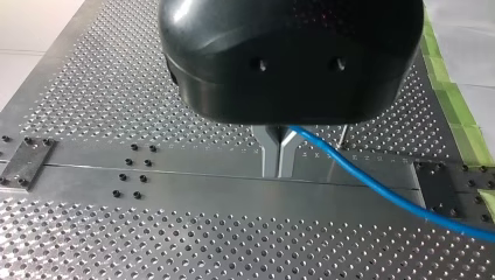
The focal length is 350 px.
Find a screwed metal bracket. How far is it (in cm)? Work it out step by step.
Location: (22, 167)
Opposite edges: (11, 189), (39, 137)
Span in the image = sqrt((39 - 11)^2 + (189 - 137)^2) = 59 px
Actual span: about 9.6 cm
Distance from the camera = focal length * actual span / span in the image = 350 * 9.6 / 59 = 56.9 cm
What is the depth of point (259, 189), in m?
0.528
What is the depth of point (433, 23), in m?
0.848
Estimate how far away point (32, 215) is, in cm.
49.3
